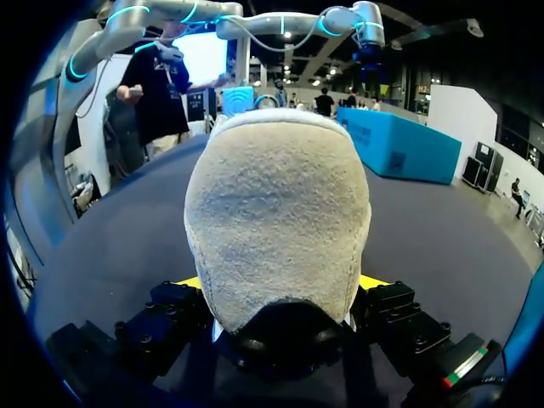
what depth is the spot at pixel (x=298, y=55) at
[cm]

469.1 cm

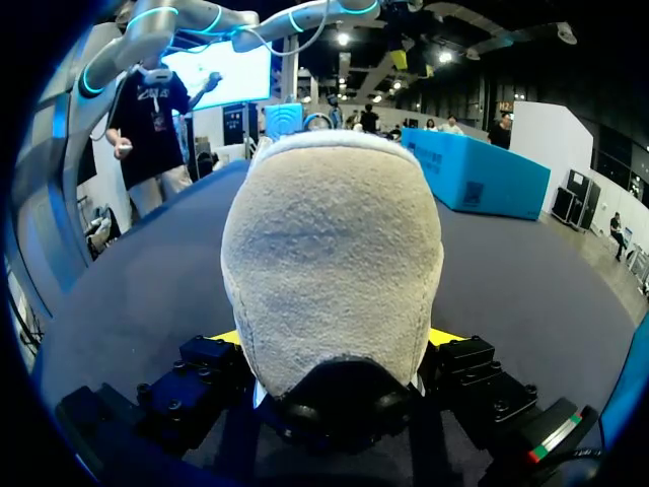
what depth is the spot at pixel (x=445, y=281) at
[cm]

18.9 cm

